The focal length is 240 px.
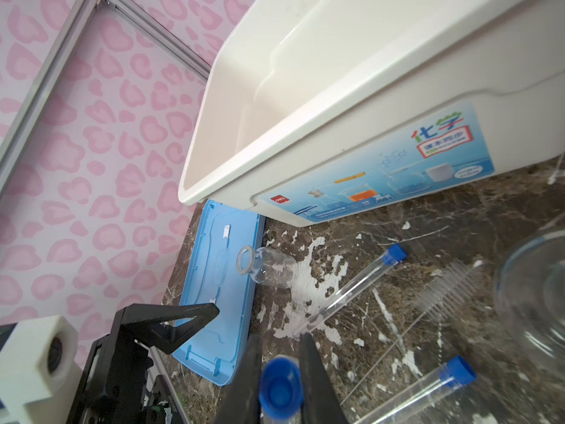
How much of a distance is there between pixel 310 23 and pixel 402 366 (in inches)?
13.98

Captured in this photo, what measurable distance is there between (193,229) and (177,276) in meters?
0.124

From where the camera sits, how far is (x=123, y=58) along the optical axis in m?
0.617

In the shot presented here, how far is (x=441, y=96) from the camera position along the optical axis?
125 mm

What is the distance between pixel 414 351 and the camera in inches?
8.12

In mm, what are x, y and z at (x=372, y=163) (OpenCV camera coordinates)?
(69, -35, 184)

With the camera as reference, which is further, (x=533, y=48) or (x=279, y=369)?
(x=533, y=48)

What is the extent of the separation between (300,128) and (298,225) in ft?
0.672

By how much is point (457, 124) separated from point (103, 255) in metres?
0.768

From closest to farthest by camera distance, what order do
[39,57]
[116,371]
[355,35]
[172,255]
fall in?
1. [116,371]
2. [355,35]
3. [39,57]
4. [172,255]

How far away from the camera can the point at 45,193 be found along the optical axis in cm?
54.1

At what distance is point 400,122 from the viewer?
142 mm

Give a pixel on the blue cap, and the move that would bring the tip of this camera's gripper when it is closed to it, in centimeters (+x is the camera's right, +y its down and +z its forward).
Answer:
(280, 389), offset (0.2, 0.3, -1.7)

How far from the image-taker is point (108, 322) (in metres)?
0.639

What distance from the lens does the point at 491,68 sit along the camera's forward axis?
111mm

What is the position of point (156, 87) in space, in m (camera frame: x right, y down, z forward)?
(-0.360, -0.333, 0.671)

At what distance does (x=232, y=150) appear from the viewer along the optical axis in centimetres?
31.5

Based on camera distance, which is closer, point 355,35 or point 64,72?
point 355,35
